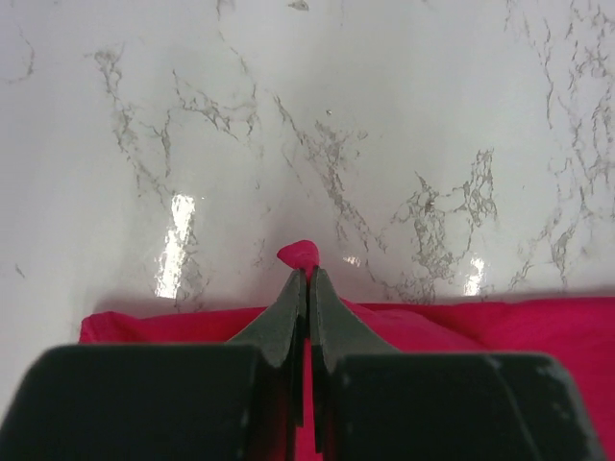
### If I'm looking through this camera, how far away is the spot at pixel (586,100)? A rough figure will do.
That's 26 cm.

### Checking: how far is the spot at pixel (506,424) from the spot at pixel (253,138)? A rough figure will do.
It comes to 21 cm.

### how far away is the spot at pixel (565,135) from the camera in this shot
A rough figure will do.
Depth: 26 cm.

